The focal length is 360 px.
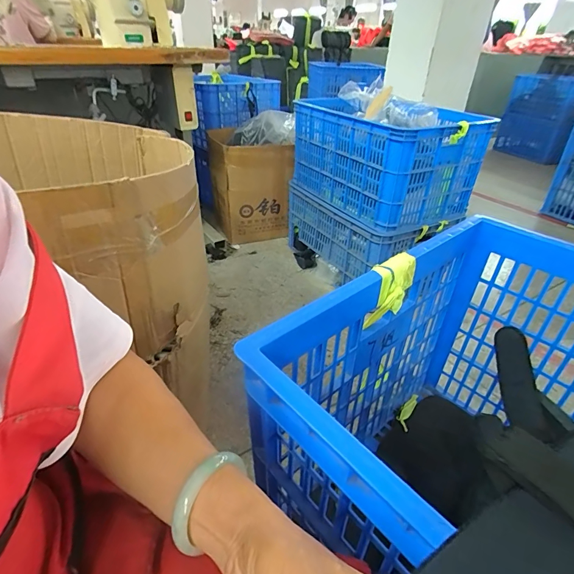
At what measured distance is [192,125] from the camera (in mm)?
1255

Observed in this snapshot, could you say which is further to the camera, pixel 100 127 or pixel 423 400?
pixel 423 400

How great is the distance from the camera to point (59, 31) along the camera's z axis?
215.4 centimetres

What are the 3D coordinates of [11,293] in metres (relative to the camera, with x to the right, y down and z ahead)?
(-0.150, 0.003, 0.195)

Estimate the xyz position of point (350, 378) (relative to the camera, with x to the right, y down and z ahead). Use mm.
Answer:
(113, 163, 639)

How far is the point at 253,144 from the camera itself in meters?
1.434

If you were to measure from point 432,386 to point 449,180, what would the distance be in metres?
0.623

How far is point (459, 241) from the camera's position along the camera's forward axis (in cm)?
69.8

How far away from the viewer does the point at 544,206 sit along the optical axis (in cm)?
195.4

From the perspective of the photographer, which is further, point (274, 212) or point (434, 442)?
point (274, 212)

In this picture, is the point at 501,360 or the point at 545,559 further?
the point at 501,360

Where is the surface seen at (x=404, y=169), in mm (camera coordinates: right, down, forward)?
(323, -321, 983)

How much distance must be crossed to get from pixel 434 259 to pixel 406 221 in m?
0.465

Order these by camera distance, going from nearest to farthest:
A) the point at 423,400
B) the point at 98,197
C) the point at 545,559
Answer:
the point at 545,559 → the point at 98,197 → the point at 423,400

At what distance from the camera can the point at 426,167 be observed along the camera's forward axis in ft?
3.442

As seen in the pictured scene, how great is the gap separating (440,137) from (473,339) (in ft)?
1.808

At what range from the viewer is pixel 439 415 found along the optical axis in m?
0.869

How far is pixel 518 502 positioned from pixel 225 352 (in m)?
0.931

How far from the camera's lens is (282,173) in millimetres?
1483

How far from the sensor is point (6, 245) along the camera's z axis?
0.631 feet

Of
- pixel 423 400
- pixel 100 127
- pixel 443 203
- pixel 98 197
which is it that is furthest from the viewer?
pixel 443 203

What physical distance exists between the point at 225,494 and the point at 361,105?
1.210 meters

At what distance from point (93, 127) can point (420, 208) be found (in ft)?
2.945
